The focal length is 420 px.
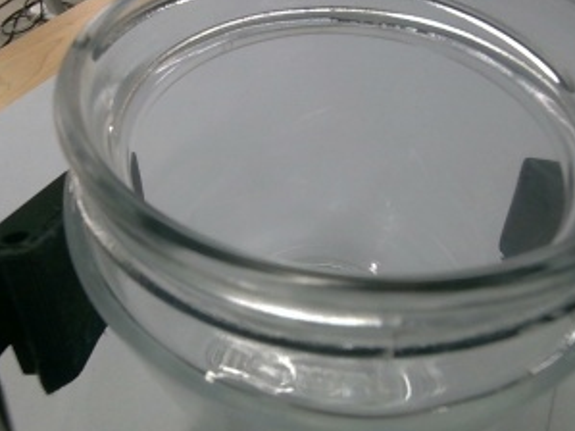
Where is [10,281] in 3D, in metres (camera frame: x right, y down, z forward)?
(-0.046, 0.011, 0.070)

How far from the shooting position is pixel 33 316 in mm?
73

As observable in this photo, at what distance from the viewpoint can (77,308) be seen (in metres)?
0.079

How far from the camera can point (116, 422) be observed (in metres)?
0.137

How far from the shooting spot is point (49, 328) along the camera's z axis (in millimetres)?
74

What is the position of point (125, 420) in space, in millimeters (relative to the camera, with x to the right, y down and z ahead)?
(-53, 67, 138)

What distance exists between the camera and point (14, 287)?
0.070 meters

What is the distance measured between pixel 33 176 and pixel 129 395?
5.02 inches

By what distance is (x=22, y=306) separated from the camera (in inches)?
2.82

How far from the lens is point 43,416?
140 mm

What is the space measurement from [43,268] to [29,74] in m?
0.296

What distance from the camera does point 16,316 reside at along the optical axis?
73 mm

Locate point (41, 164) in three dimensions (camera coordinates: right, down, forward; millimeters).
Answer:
(-125, -26, 214)

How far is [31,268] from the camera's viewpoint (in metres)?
0.070
